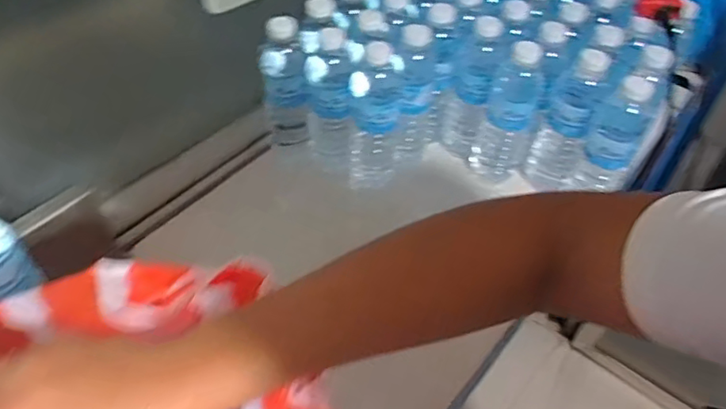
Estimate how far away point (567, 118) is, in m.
0.720
